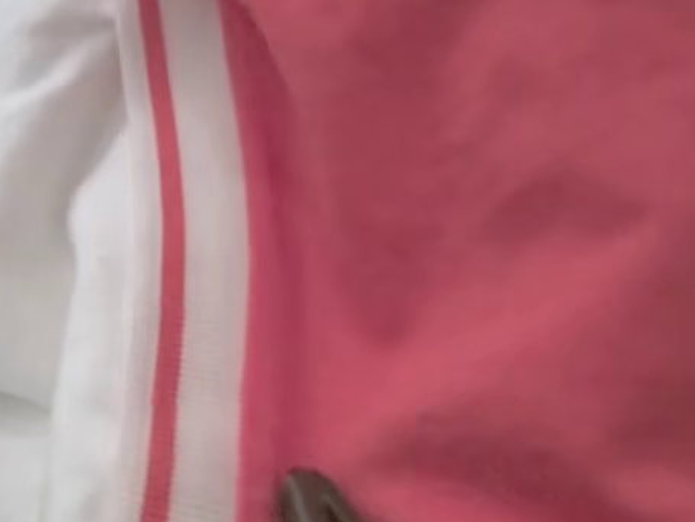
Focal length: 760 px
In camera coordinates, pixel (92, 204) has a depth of 0.118 m.
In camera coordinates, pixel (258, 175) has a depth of 0.113 m.
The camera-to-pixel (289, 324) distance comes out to 0.104 m.
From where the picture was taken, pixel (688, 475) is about 0.085 m away.
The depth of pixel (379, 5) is 0.106 m.
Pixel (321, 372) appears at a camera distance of 0.102 m.
